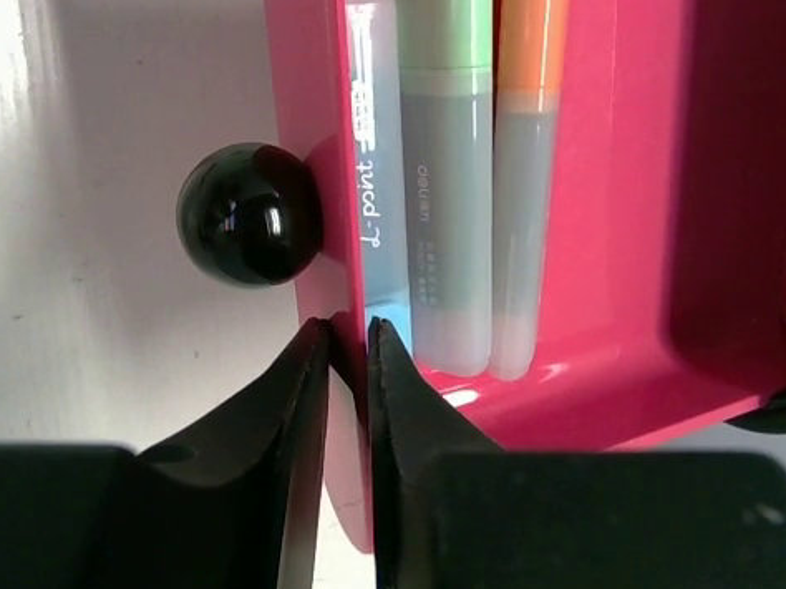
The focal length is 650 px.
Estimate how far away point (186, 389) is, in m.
0.268
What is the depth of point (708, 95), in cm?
20.8
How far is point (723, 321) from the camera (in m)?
0.231
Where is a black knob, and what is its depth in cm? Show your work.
Pixel: (247, 211)
Opposite edges: (178, 214), (320, 214)
Size in the image = 320 - 178 = 142 px
True size: about 3.0 cm
Distance = focal length * true size / size in the image = 650 * 3.0 / 142 = 13.7 cm
